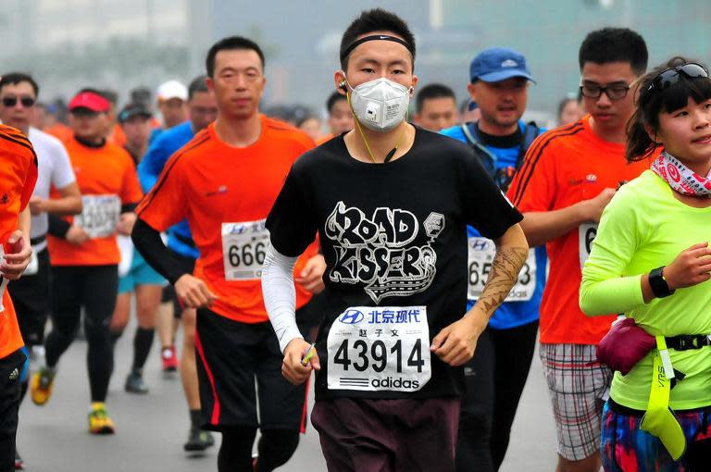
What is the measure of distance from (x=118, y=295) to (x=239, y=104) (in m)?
7.32

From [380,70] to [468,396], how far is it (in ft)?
9.35

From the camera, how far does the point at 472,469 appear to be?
33.5 ft

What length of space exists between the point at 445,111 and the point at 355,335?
8354 mm

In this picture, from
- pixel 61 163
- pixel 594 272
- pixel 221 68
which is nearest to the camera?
pixel 594 272

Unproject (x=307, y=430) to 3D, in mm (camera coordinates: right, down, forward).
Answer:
(-326, 1333, 16249)

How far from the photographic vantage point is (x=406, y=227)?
7672 mm

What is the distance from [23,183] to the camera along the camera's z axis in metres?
10.0

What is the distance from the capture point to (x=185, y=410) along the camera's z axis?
17.5 meters

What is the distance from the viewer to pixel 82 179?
18.0m

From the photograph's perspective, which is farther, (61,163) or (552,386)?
(61,163)

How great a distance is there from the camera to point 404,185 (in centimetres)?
772

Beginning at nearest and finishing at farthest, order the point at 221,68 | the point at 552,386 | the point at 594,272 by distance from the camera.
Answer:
the point at 594,272 < the point at 552,386 < the point at 221,68

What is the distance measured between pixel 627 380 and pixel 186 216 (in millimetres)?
4536

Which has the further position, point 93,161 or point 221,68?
point 93,161

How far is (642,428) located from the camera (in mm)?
7393

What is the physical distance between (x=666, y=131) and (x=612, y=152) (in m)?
2.30

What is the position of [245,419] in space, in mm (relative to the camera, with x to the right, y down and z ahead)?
(-512, 858, 11090)

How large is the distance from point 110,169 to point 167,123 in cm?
436

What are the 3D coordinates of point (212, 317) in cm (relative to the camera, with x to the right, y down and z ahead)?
(-68, 39, 1134)

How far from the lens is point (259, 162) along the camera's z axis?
37.6 ft

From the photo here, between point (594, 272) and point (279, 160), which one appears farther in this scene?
point (279, 160)

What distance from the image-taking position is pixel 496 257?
8.00 meters
